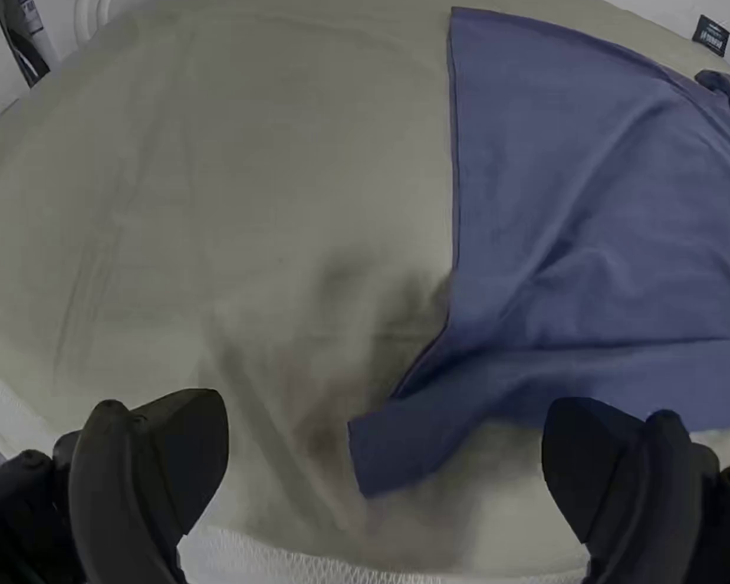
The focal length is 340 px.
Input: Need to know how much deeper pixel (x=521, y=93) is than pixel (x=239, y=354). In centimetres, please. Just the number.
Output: 7.8
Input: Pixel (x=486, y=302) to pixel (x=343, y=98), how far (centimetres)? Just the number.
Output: 17.8
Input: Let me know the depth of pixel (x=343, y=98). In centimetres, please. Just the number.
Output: 21.6
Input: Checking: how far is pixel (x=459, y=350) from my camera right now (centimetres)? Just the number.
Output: 14.0
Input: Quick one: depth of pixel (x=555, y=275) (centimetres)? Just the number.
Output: 15.1
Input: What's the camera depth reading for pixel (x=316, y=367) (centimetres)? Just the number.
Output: 13.7
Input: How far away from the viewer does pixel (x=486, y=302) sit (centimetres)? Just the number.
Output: 14.5
